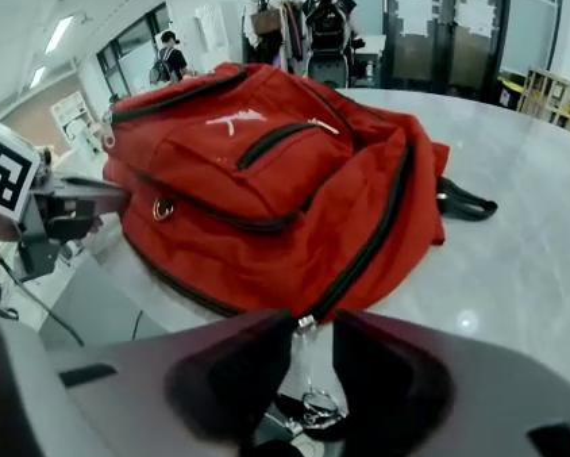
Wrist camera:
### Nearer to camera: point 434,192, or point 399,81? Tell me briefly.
Point 434,192.

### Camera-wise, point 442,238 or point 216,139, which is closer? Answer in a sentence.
Point 442,238 is closer.

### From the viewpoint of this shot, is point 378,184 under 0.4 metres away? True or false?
true

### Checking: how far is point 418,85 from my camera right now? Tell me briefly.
Around 2.132 metres.

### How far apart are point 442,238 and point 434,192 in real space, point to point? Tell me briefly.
Around 0.044 metres, point to point.

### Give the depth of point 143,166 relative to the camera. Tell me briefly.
Estimated at 0.203 metres.

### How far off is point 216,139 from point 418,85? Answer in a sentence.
They're about 3.364 metres apart.

